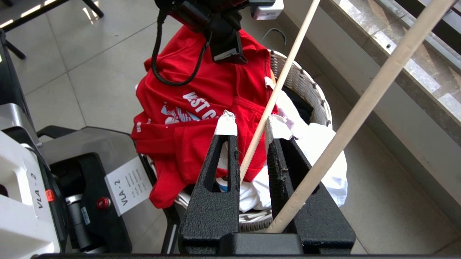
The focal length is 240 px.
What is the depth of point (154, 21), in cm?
103.8
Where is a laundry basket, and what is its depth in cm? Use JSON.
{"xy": [308, 86], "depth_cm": 47.1}
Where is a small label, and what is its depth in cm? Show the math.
Pixel: (84, 209)
Edge pixels: (82, 207), (88, 224)
Size in the image = √((88 − 82)² + (224 − 207)²) = 18 px
True size ≈ 4.2 cm
Depth = focal length × true size ÷ size in the image = 240 × 4.2 ÷ 18 = 56.0 cm
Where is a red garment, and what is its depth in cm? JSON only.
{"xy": [175, 123], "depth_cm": 41.3}
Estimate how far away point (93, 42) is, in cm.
105.3
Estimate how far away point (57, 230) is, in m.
0.42
